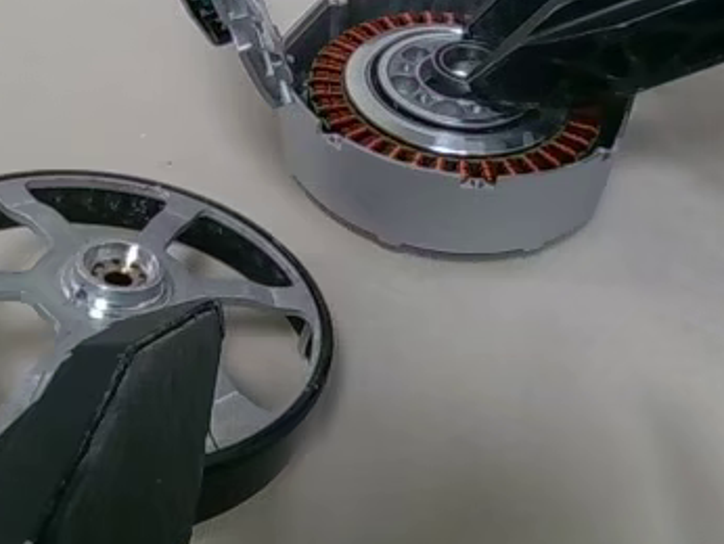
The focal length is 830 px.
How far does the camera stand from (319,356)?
15.3 cm

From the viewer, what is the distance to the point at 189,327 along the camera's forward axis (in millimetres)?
94

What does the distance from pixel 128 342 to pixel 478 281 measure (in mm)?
121

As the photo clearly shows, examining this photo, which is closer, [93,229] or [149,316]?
[149,316]

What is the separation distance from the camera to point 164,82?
0.23 m

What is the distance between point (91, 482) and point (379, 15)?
0.18 meters

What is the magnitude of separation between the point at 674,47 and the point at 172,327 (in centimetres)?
13.5

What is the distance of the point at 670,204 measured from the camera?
8.57 inches

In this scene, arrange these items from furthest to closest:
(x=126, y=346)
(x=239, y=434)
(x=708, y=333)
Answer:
(x=708, y=333) → (x=239, y=434) → (x=126, y=346)

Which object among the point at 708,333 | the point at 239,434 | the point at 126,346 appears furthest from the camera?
the point at 708,333

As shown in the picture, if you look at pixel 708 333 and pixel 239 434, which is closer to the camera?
pixel 239 434

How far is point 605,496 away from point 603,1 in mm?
103

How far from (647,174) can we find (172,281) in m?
0.14

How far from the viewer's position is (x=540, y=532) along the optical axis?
5.99 inches

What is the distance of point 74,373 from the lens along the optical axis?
0.08 metres

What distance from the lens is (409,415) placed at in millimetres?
166

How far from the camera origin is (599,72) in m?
0.18

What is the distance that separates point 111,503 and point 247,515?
0.265 feet

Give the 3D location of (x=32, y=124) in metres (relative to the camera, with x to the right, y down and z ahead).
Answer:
(-0.084, -0.038, 0.211)

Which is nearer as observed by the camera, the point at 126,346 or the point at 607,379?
the point at 126,346

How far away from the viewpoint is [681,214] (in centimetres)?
21.6

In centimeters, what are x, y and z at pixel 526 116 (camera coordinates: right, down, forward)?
(3.9, -3.7, 19.4)

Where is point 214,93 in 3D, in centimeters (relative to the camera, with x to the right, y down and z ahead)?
(-4.1, -5.0, 22.7)
